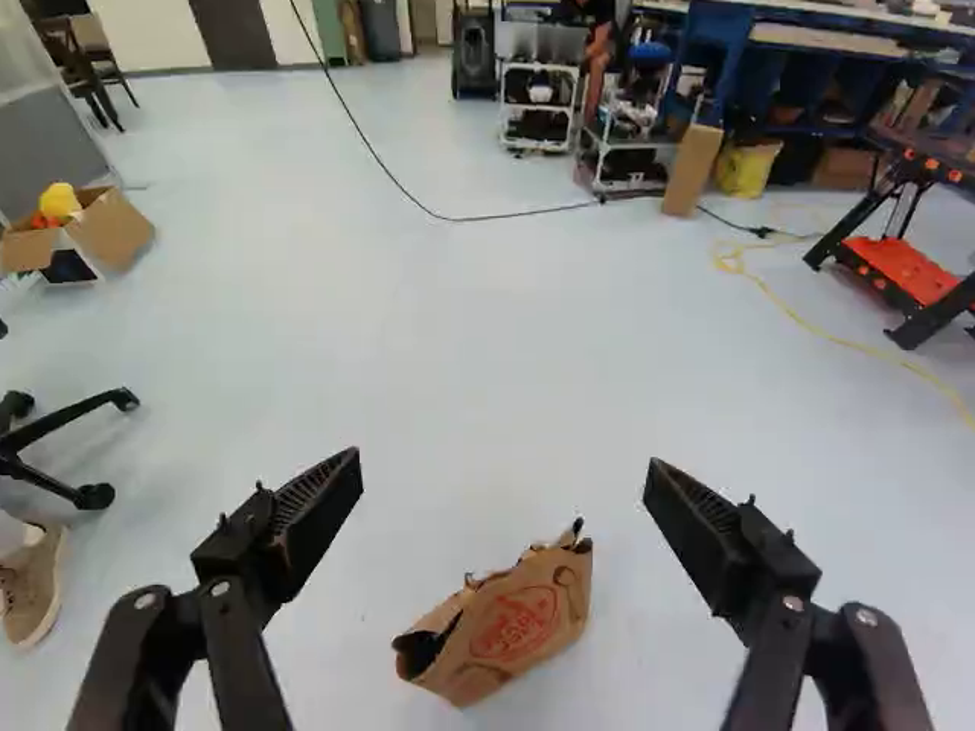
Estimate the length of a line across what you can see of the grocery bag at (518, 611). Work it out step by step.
Actual size ≈ 35.3 cm
Edge pixels: (406, 680), (592, 566)
Size in pixels = sqrt((592 - 406)^2 + (680 - 566)^2) = 218 px
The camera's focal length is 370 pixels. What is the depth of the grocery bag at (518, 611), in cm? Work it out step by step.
Distance from the camera = focal length * actual size / size in pixels = 370 * 35.3 / 218 = 59.9 cm
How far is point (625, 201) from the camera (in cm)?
235.9
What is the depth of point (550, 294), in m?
1.670
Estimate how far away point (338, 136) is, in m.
3.208
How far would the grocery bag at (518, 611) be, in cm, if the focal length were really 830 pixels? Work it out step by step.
Distance from the camera = focal length * actual size / size in pixels = 830 * 35.3 / 218 = 134.4 cm
